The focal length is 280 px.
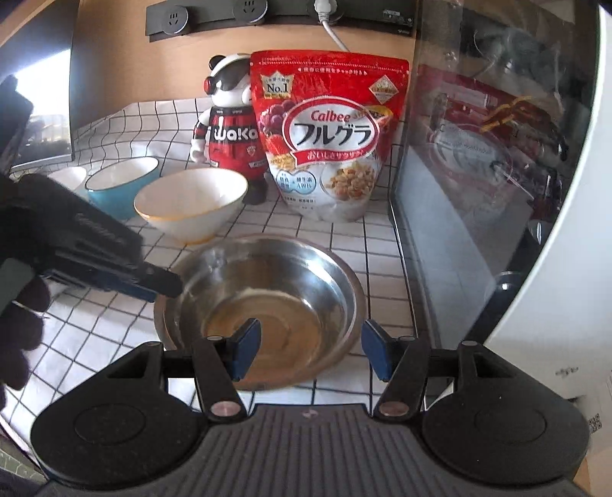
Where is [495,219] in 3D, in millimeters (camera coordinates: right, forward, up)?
(110, 141, 22)

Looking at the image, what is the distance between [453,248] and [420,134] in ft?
0.633

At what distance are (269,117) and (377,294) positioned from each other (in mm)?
266

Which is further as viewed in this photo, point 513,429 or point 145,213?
point 145,213

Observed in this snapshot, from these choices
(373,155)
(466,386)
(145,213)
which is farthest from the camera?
(373,155)

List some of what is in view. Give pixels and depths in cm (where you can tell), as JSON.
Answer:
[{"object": "red cereal bag", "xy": [328, 133], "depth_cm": 37.1}, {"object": "blue bowl", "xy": [120, 183]}, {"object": "appliance door", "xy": [489, 183], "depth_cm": 15.4}, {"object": "steel bowl", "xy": [264, 301], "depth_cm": 24.6}]

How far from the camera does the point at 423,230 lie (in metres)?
0.292

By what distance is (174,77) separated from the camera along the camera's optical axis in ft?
1.419

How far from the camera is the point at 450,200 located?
0.222 meters

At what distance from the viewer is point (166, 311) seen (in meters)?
0.178

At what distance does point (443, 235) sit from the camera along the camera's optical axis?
0.752 ft

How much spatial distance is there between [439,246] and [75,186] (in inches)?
22.83

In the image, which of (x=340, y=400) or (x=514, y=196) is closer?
(x=514, y=196)

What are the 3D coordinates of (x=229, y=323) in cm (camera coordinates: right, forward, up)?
(-6.6, 23.0, -5.6)

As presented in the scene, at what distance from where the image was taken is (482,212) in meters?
0.161

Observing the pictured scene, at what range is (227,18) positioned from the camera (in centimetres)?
34.9

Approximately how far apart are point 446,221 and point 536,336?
13.7 centimetres

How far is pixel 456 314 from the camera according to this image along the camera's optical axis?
17.9cm
